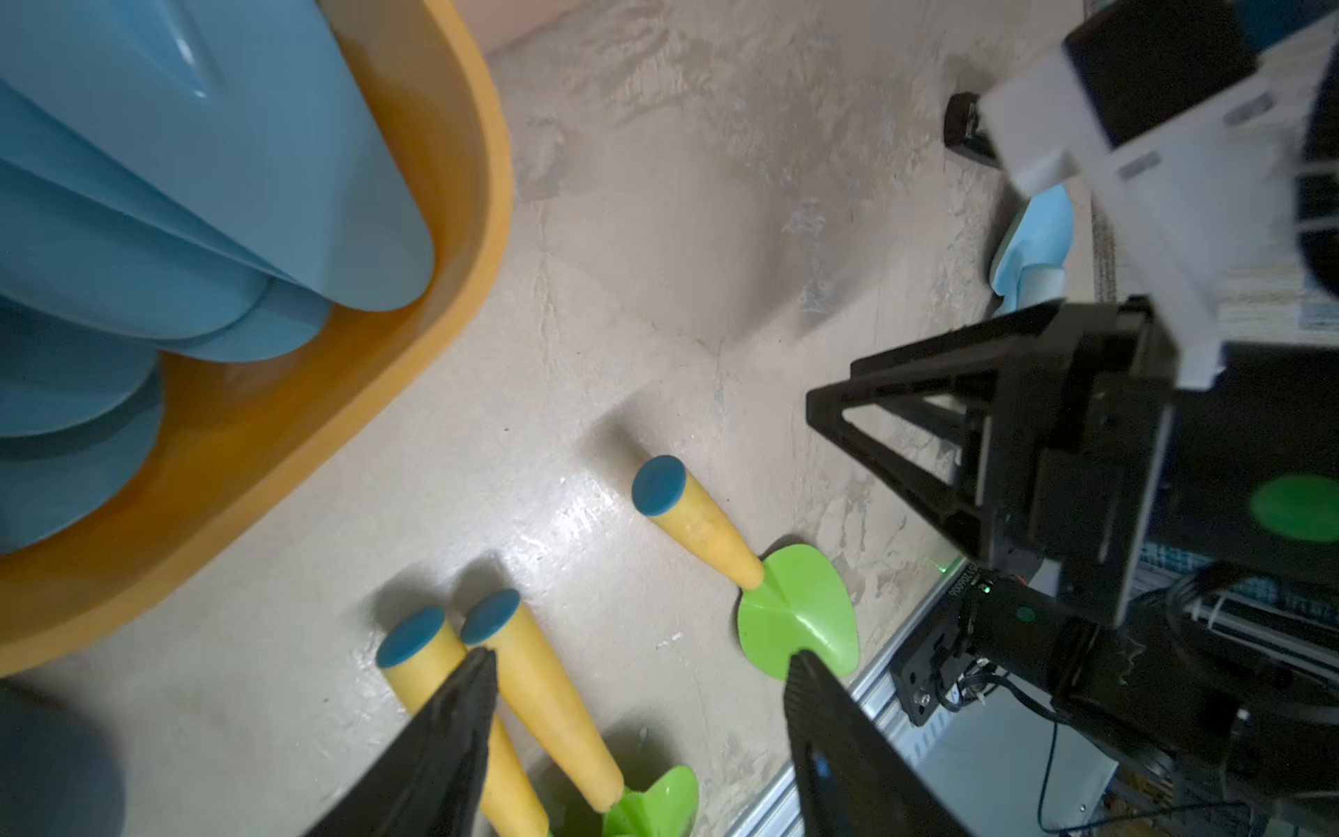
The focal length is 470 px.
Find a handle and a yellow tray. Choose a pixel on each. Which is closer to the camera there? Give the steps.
Handle: pixel (671, 498), depth ≈ 19.4 cm
Yellow tray: pixel (258, 423), depth ≈ 13.3 cm
Compare the depths: 13.3 < 19.4
Closer: yellow tray
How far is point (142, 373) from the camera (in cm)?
9.6
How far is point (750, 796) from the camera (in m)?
0.292
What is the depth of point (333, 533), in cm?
16.0
